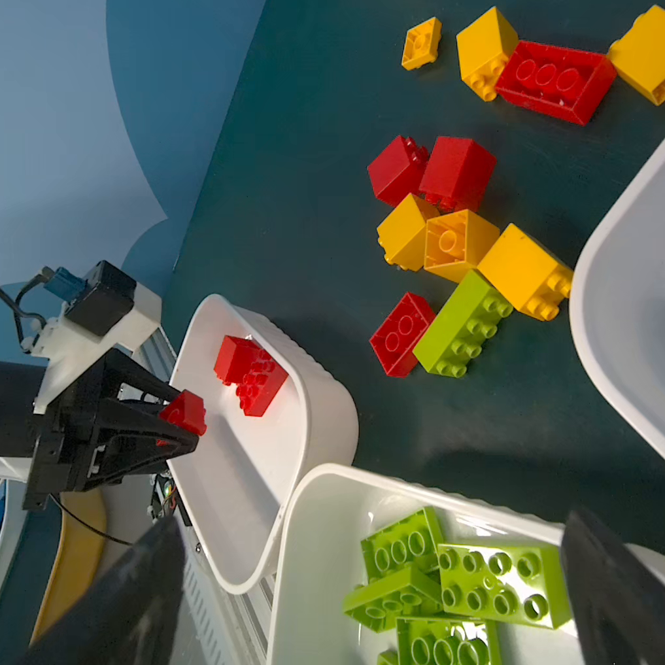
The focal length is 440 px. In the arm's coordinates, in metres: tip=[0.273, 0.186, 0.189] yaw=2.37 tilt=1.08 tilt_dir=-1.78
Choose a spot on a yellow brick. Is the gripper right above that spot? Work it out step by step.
Yellow brick: pixel (488, 40)
Where the gripper would land: (620, 495)
Error right in the image ≈ -0.018 m
Error up in the image ≈ 0.265 m
Image right, in the arm's axes = (cos(yaw), sin(yaw)) = (cos(2.37), sin(2.37)) = (-0.717, 0.697)
Image up, in the arm's axes = (-sin(yaw), cos(yaw)) = (-0.697, -0.717)
Move = error right × image right + error up × image up = -0.018 × (-0.717, 0.697) + 0.265 × (-0.697, -0.717) = (-0.172, -0.203) m
New position = tip + move = (0.273, 0.186) + (-0.172, -0.203) = (0.101, -0.017) m
Length of the move = √((-0.172)² + (-0.203)²) = 0.266 m
Lined up (within 0.02 m)? 0.266 ≥ 0.02, so no
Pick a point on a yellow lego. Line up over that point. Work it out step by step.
Yellow lego: pixel (662, 50)
Where the gripper would land: (620, 495)
Error right in the image ≈ 0.066 m
Error up in the image ≈ 0.201 m
Image right, in the arm's axes = (cos(yaw), sin(yaw)) = (cos(2.37), sin(2.37)) = (-0.717, 0.697)
Image up, in the arm's axes = (-sin(yaw), cos(yaw)) = (-0.697, -0.717)
Move = error right × image right + error up × image up = 0.066 × (-0.717, 0.697) + 0.201 × (-0.697, -0.717) = (-0.187, -0.098) m
New position = tip + move = (0.273, 0.186) + (-0.187, -0.098) = (0.086, 0.088) m
Length of the move = √((-0.187)² + (-0.098)²) = 0.211 m
Lined up before the move (within 0.02 m)? 0.211 ≥ 0.02, so no
